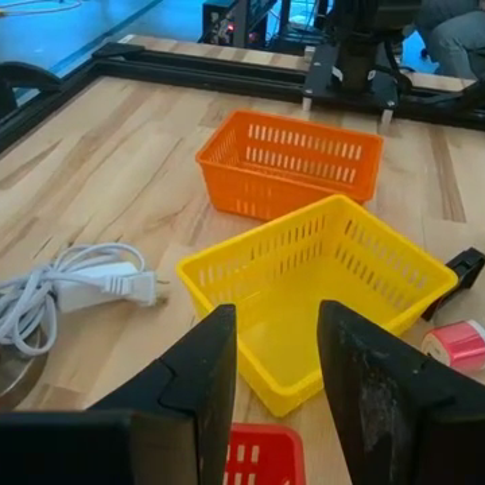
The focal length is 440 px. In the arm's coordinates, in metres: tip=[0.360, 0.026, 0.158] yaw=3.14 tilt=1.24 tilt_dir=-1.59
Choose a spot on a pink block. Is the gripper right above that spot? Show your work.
Pink block: at (465, 345)
Where the gripper would land: below the picture
Error right in the picture ≈ 0.139 m
Error up in the picture ≈ 0.104 m
Picture right, in the arm's axes = (cos(yaw), sin(yaw)) = (cos(3.14), sin(3.14)) = (-1.000, 0.002)
Picture up, in the arm's axes = (-sin(yaw), cos(yaw)) = (-0.002, -1.000)
Move = error right · picture right + error up · picture up = 0.139 · (-1.000, 0.002) + 0.104 · (-0.002, -1.000) = (-0.139, -0.104) m
New position = tip + move = (0.360, 0.026) + (-0.139, -0.104) = (0.221, -0.078) m
Length of the move = √((-0.139)² + (-0.104)²) = 0.174 m
Lined up (within 0.02 m)? 0.174 ≥ 0.02, so no
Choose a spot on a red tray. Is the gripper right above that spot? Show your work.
Red tray: at (259, 456)
Where the gripper would land: below the picture
Error right in the picture ≈ 0.004 m
Error up in the picture ≈ 0.026 m
Picture right, in the arm's axes = (cos(yaw), sin(yaw)) = (cos(3.14), sin(3.14)) = (-1.000, 0.002)
Picture up, in the arm's axes = (-sin(yaw), cos(yaw)) = (-0.002, -1.000)
Move = error right · picture right + error up · picture up = 0.004 · (-1.000, 0.002) + 0.026 · (-0.002, -1.000) = (-0.004, -0.026) m
New position = tip + move = (0.360, 0.026) + (-0.004, -0.026) = (0.356, 0.000) m
Length of the move = √((-0.004)² + (-0.026)²) = 0.026 m
Lined up (within 0.02 m)? 0.026 ≥ 0.02, so no
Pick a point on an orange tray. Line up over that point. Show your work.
Orange tray: at (288, 165)
Where the gripper would land: below the picture
Error right in the picture ≈ 0.045 m
Error up in the picture ≈ 0.342 m
Picture right, in the arm's axes = (cos(yaw), sin(yaw)) = (cos(3.14), sin(3.14)) = (-1.000, 0.002)
Picture up, in the arm's axes = (-sin(yaw), cos(yaw)) = (-0.002, -1.000)
Move = error right · picture right + error up · picture up = 0.045 · (-1.000, 0.002) + 0.342 · (-0.002, -1.000) = (-0.046, -0.342) m
New position = tip + move = (0.360, 0.026) + (-0.046, -0.342) = (0.314, -0.316) m
Length of the move = √((-0.046)² + (-0.342)²) = 0.345 m
Already lined up (within 0.02 m)? 0.345 ≥ 0.02, so no
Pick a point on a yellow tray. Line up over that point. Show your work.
Yellow tray: at (313, 291)
Where the gripper would land: below the picture
Error right in the picture ≈ 0.052 m
Error up in the picture ≈ 0.172 m
Picture right, in the arm's axes = (cos(yaw), sin(yaw)) = (cos(3.14), sin(3.14)) = (-1.000, 0.002)
Picture up, in the arm's axes = (-sin(yaw), cos(yaw)) = (-0.002, -1.000)
Move = error right · picture right + error up · picture up = 0.052 · (-1.000, 0.002) + 0.172 · (-0.002, -1.000) = (-0.052, -0.172) m
New position = tip + move = (0.360, 0.026) + (-0.052, -0.172) = (0.308, -0.146) m
Length of the move = √((-0.052)² + (-0.172)²) = 0.180 m
Already lined up (within 0.02 m)? 0.180 ≥ 0.02, so no
